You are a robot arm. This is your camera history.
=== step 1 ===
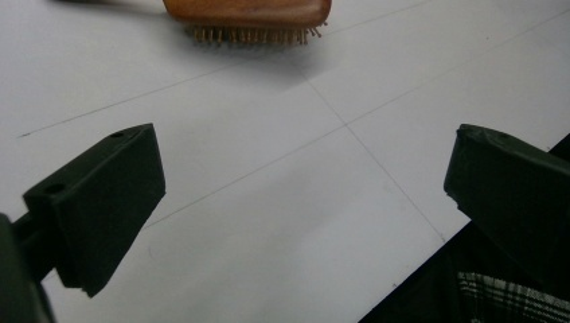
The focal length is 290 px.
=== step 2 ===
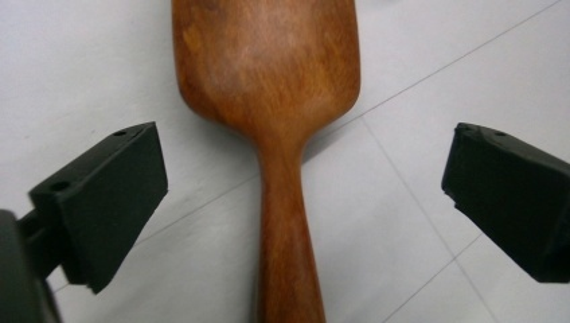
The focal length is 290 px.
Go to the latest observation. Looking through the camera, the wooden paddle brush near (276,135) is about 9.5 cm away.
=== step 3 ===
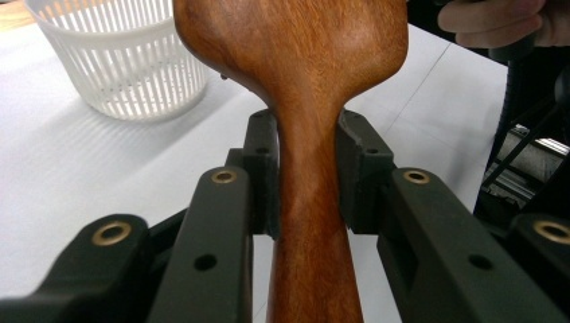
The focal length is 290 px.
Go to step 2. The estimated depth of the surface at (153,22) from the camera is 15.3 cm.
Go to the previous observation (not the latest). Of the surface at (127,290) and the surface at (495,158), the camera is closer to the surface at (495,158).
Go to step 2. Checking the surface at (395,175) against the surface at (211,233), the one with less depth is the surface at (211,233).
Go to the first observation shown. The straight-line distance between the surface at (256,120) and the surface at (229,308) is 12.6 cm.
